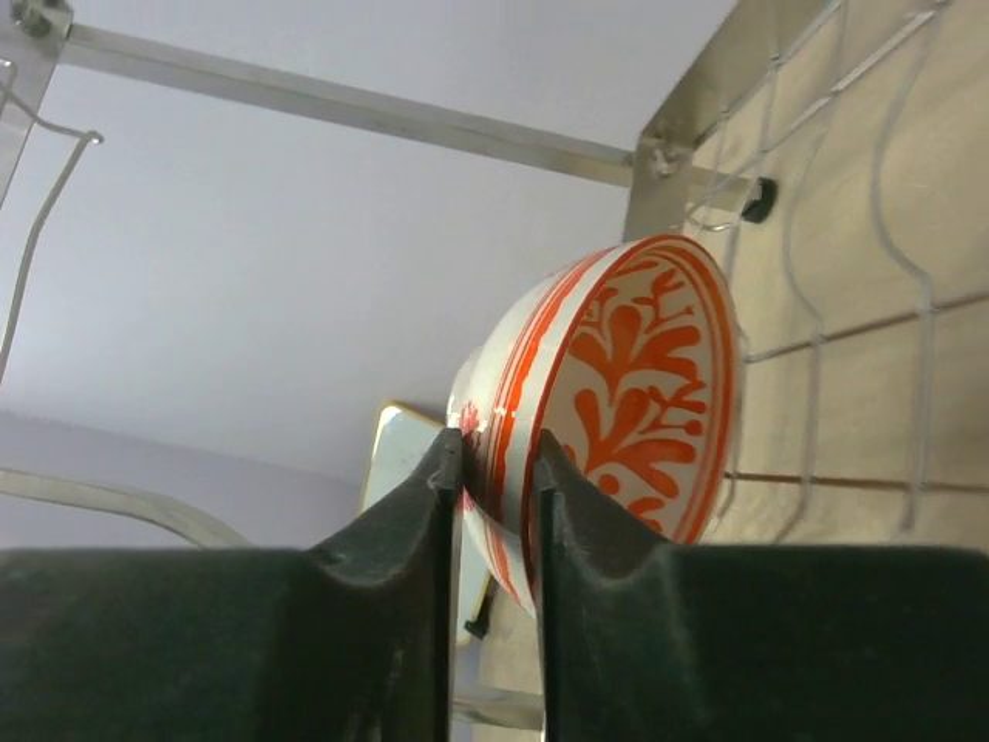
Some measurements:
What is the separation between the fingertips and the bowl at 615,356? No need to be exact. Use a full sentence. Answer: The bowl at 615,356 sits 6 cm from the gripper's fingertips.
